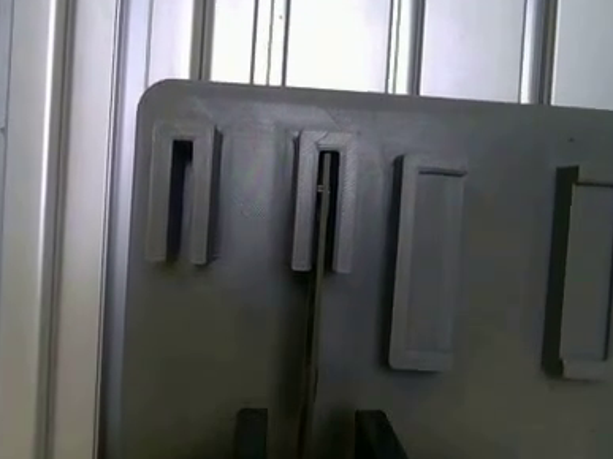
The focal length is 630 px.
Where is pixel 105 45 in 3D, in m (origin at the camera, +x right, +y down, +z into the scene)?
(-0.059, -0.054, 0.180)

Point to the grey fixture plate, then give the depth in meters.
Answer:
[471, 247], 0.179 meters

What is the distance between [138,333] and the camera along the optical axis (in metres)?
0.172

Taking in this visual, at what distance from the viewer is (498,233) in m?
0.180

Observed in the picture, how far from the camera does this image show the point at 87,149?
0.180 m

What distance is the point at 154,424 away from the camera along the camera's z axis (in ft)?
0.565

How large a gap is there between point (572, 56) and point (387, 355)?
0.343 ft

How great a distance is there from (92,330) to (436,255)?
0.101 m

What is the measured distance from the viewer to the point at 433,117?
17.9 centimetres

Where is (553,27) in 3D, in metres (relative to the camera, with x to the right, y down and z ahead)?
(0.073, -0.060, 0.191)

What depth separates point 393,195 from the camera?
0.175m

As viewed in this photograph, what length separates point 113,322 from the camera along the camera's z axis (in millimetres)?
181

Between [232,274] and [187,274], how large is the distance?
0.012 m

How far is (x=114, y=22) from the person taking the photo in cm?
18.0

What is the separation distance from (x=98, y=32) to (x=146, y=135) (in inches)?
1.42
